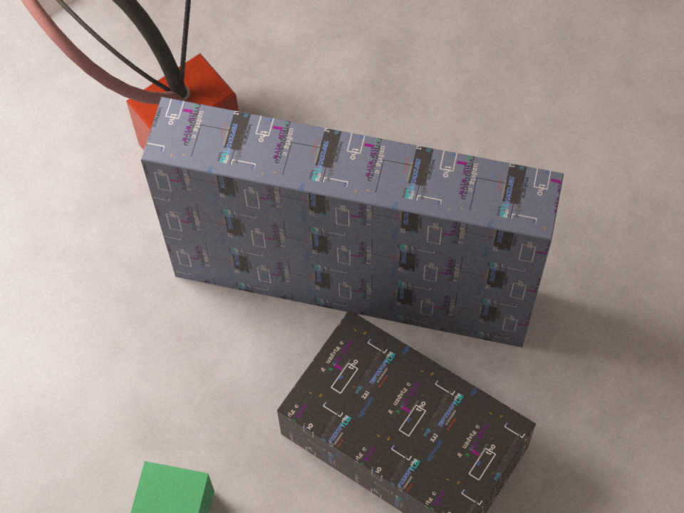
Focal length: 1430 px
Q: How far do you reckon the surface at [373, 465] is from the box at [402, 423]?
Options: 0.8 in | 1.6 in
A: 1.6 in
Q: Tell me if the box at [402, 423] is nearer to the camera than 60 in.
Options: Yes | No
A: Yes
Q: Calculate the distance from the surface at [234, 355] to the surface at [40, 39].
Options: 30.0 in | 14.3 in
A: 14.3 in
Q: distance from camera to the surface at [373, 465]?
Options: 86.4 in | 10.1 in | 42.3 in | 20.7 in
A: 42.3 in
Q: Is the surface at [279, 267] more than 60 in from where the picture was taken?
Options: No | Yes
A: No
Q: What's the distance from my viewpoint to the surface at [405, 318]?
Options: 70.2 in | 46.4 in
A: 46.4 in
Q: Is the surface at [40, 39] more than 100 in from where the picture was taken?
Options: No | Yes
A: No
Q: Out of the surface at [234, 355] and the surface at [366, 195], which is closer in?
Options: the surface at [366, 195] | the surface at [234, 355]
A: the surface at [366, 195]
